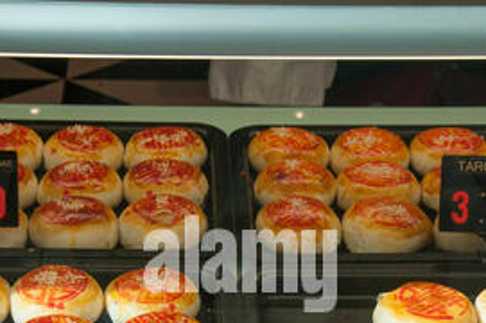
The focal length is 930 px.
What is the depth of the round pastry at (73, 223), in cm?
219.4
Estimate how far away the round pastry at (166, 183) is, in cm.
239.6
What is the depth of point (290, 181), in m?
2.418
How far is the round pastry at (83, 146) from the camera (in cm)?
246.1
